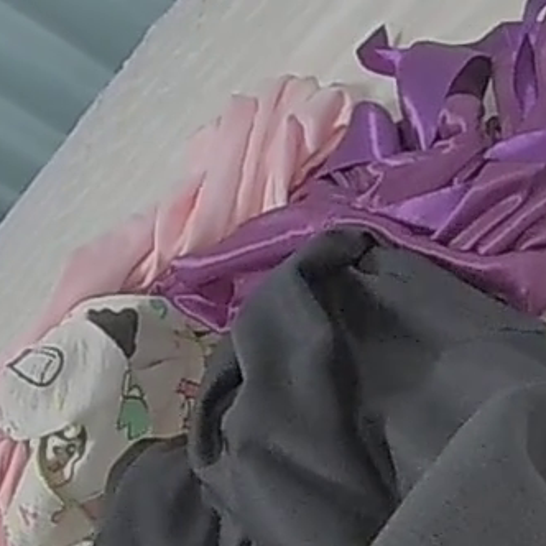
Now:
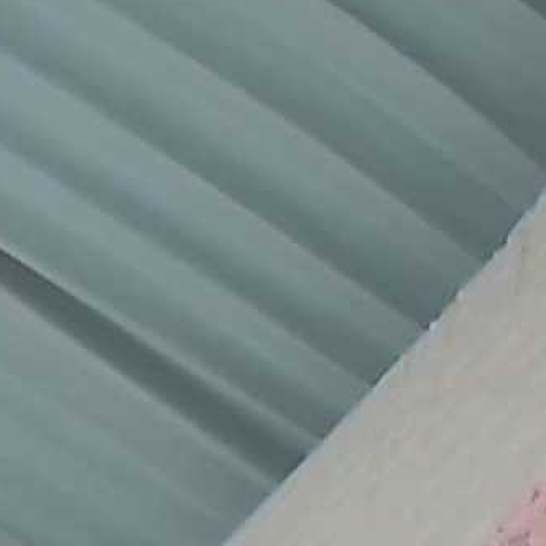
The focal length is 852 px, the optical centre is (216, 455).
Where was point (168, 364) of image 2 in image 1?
out of view
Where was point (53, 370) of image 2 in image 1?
out of view
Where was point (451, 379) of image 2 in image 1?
[137, 107]
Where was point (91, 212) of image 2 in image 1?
out of view
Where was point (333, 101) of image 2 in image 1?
out of view
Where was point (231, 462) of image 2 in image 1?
out of view
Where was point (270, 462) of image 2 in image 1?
out of view
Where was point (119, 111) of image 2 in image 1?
out of view
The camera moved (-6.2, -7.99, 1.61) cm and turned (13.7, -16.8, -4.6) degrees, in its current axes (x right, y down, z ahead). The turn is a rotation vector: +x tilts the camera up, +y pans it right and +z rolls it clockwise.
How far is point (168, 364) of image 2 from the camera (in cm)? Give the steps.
In image 1: out of view, so can't triangulate
Estimated depth ≈ 194.0 cm
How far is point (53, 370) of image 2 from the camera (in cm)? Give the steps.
In image 1: out of view, so can't triangulate
Estimated depth ≈ 202.7 cm
